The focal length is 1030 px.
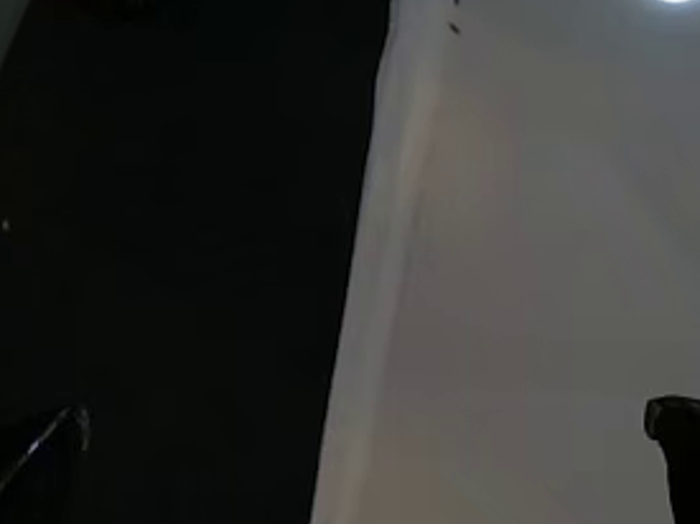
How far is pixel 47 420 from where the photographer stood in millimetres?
95

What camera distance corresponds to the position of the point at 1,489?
0.083m

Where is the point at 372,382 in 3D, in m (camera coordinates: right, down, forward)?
(0.014, 0.077, 0.662)

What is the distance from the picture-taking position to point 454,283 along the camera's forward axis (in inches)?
24.93

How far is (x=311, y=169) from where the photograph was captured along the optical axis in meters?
0.596

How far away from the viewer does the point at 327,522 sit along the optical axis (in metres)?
0.711

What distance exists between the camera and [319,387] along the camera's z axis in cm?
66.2

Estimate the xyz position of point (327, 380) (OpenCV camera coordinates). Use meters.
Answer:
(-0.015, 0.076, 0.660)

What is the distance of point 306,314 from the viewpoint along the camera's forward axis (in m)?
0.638

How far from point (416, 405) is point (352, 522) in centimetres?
10.5

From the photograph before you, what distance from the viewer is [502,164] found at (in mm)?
600

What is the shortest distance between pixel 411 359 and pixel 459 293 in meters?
0.055

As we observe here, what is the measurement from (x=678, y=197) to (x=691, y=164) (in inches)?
0.82

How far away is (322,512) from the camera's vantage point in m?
0.707

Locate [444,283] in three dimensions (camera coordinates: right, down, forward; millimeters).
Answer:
(57, 13, 633)
